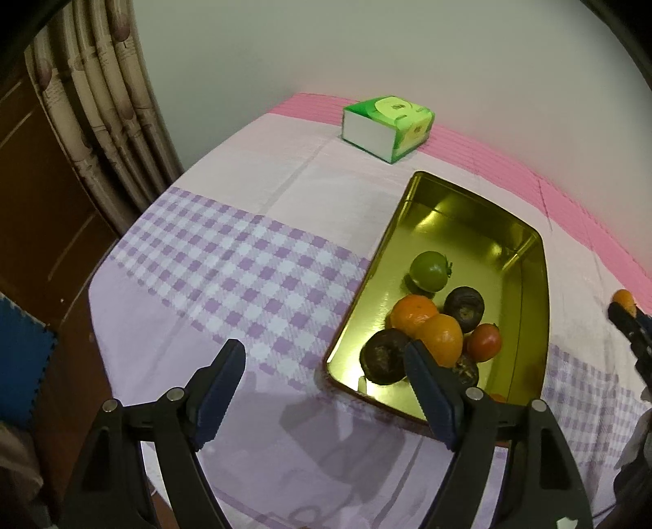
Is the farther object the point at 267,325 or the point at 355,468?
the point at 267,325

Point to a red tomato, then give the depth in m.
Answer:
[484, 343], 0.173 m

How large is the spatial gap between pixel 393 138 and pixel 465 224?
148mm

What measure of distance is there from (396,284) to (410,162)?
0.712 feet

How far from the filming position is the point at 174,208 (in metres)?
0.278

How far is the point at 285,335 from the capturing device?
201mm

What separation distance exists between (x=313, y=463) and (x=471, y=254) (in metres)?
0.260

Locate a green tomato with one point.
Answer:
[429,271]

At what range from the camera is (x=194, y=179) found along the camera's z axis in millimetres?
307

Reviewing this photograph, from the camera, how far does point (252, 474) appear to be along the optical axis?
0.471 ft

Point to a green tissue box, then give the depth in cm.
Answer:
[387, 126], 28.7 cm

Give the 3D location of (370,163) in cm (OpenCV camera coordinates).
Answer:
(6.5, -15.8, 32.5)

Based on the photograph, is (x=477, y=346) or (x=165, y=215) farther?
(x=165, y=215)

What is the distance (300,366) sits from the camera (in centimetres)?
18.9

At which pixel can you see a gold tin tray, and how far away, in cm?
(481, 248), 25.2 cm

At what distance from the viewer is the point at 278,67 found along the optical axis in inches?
17.47

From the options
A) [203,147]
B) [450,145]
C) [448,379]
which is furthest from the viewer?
[203,147]

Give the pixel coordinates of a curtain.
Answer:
(106,122)

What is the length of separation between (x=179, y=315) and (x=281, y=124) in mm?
364

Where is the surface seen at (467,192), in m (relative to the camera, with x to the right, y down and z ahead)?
(0.158, -0.092, 0.234)

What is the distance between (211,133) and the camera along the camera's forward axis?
0.709 metres

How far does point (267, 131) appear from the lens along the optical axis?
1.230 ft
